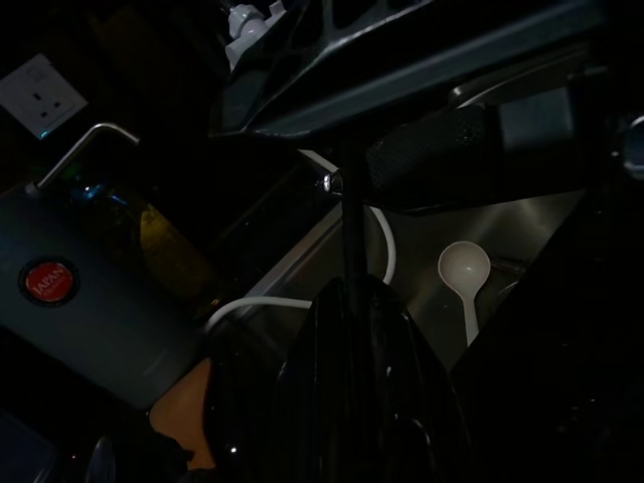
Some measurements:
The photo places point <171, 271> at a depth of 0.558 m.
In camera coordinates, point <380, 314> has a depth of 0.084 m.
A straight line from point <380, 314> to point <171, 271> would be 0.524 m long.
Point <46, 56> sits 0.528 m from the camera.
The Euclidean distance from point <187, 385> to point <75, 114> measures 0.413 m.
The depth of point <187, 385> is 0.378 m.
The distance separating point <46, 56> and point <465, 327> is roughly 0.676 m.
